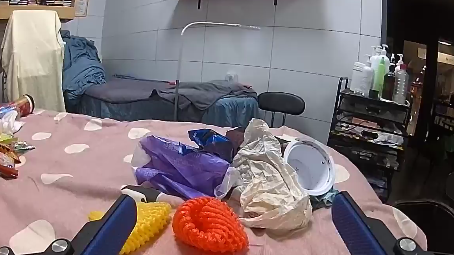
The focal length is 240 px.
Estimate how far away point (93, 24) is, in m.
2.499
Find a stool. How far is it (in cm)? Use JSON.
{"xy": [282, 103], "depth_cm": 151.6}
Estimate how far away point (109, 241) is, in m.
0.080
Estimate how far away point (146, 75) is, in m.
2.283
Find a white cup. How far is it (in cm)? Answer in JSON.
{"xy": [309, 164], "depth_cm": 38.2}
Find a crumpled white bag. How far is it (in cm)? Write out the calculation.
Location: (268, 188)
Edge pixels: (232, 199), (291, 167)
Span in the image = sqrt((291 - 232)^2 + (199 - 167)^2) = 67 px
Physical span ≈ 9.2 cm
Depth = focal length * physical span / span in the image = 240 * 9.2 / 67 = 33.0 cm
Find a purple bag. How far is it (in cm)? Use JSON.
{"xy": [179, 168], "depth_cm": 33.0}
